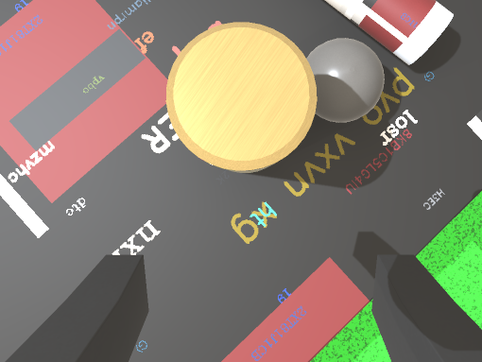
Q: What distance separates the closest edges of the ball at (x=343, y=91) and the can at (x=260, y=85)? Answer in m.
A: approx. 0.01 m
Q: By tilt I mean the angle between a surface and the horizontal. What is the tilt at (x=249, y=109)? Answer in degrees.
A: approx. 0 deg
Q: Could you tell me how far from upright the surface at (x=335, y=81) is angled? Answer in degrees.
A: approx. 65 deg
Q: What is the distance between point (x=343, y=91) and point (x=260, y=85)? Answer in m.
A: approx. 0.09 m
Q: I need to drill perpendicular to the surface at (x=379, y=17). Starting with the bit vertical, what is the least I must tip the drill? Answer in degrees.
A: approx. 53 deg
